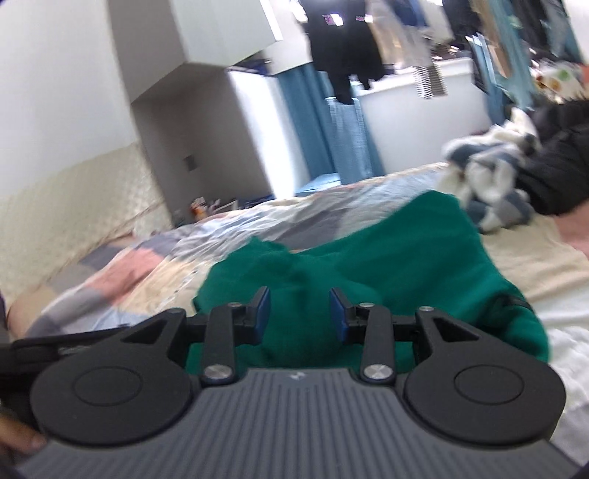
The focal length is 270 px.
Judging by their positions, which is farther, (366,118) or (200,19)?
(366,118)

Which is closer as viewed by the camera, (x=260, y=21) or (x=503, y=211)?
(x=503, y=211)

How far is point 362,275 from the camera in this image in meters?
0.291

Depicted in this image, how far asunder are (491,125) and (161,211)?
8.204 feet

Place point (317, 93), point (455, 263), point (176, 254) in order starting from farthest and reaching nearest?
point (317, 93)
point (176, 254)
point (455, 263)

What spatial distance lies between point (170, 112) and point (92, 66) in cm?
60.4

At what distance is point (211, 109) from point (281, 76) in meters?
0.844

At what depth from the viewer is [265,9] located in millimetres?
1105

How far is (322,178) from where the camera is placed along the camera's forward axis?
79.42 inches

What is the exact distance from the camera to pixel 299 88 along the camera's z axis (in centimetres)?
200.6

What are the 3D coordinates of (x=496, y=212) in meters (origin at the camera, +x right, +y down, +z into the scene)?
(0.314, -0.026, 0.356)

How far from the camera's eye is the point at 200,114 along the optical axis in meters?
1.489

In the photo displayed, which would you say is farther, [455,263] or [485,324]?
[455,263]

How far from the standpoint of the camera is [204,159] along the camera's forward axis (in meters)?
1.617

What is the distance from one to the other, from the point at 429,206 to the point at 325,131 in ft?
6.305

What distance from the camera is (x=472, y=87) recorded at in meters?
1.684

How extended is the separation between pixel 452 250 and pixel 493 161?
10.21 inches

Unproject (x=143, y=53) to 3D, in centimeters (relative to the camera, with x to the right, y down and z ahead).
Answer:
(-80.4, -90.1, 102.2)

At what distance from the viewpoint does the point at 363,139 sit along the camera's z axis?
1687 mm

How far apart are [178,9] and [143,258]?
1.204 meters

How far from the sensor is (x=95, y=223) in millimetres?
916

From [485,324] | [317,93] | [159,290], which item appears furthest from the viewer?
[317,93]

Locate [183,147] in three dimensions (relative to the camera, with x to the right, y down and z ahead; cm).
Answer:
(-72.4, -50.8, 154.7)
